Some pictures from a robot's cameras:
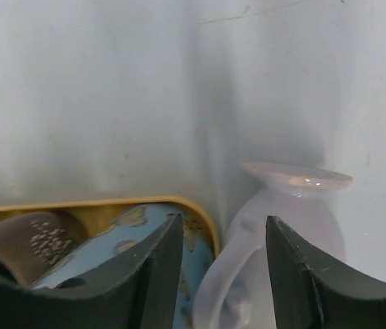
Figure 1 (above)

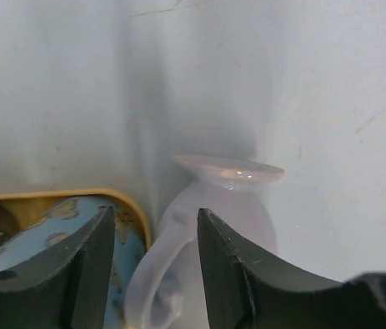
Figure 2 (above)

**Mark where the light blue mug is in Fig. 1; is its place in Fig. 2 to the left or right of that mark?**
left

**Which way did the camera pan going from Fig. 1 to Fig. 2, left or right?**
right

